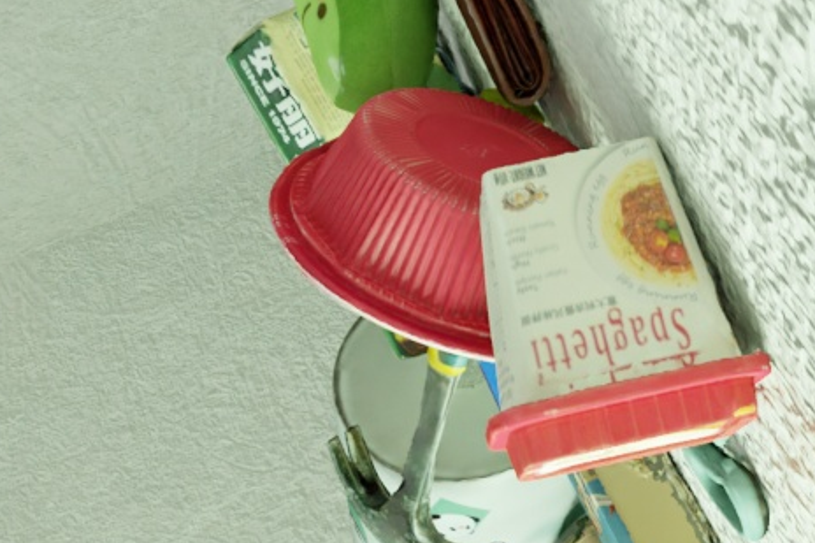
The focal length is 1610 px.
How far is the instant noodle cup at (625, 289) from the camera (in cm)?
68.8
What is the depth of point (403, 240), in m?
0.779
